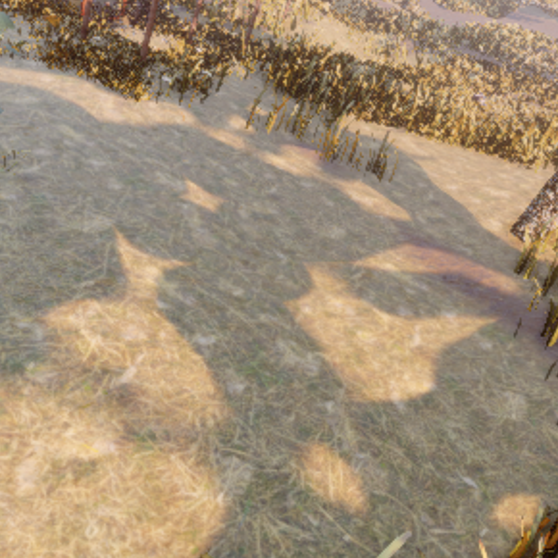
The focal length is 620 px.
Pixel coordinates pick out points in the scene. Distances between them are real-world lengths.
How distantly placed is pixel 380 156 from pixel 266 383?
10.0 meters

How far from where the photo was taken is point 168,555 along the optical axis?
5.60 meters

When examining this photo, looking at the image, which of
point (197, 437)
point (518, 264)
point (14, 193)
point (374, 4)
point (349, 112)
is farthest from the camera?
point (374, 4)

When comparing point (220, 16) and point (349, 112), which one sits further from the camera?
point (220, 16)

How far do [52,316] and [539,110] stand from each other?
26287mm

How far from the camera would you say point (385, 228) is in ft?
45.1

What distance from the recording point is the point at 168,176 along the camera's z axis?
12133 millimetres

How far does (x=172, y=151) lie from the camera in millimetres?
13306

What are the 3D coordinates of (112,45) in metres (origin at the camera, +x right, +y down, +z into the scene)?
(-4.51, -6.29, 16.84)

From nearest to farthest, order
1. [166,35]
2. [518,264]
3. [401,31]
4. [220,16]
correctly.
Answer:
[518,264] < [166,35] < [220,16] < [401,31]

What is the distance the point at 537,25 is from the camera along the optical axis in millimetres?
55883

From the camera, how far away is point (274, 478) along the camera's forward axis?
6.77m

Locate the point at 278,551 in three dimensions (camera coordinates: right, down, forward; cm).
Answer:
(-1, 271, 602)

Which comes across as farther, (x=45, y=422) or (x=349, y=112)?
(x=349, y=112)

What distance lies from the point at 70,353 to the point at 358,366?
408 cm

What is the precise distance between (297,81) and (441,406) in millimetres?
13264

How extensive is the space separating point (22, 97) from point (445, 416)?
1066 centimetres

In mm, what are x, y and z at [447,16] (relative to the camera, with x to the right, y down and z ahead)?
(13641, -21266, 50803)

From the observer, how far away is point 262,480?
6693 millimetres

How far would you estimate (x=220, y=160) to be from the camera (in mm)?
13830

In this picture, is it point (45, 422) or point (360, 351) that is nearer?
point (45, 422)

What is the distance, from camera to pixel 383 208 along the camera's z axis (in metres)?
14.7

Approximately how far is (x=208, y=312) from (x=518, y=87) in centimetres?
2826
